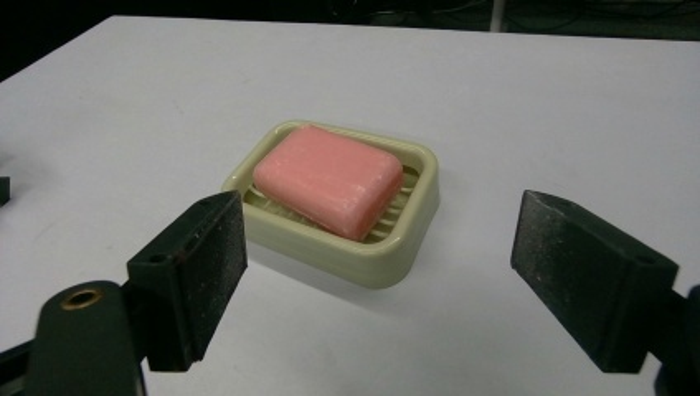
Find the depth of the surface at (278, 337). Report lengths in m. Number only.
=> 0.190
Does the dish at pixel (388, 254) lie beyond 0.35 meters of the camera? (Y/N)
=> N
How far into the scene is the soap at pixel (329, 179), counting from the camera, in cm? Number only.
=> 19.5
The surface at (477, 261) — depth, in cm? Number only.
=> 19.9
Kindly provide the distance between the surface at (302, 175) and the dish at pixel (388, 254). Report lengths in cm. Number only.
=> 6.4
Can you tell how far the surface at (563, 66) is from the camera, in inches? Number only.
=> 11.6
